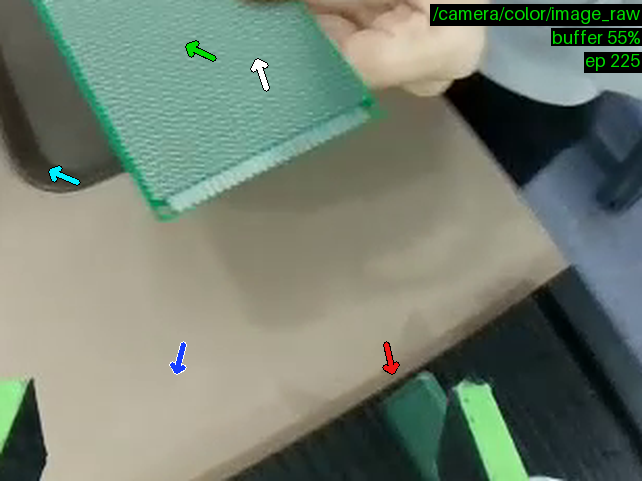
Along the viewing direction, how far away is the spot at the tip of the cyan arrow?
Depth: 374 mm.
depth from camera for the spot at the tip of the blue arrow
It's roughly 530 mm from the lens.
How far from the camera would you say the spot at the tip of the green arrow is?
The spot at the tip of the green arrow sits about 260 mm away.
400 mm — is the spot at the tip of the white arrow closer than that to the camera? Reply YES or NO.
YES
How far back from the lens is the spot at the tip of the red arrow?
The spot at the tip of the red arrow sits about 545 mm away.
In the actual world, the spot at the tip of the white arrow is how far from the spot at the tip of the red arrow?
About 335 mm apart.
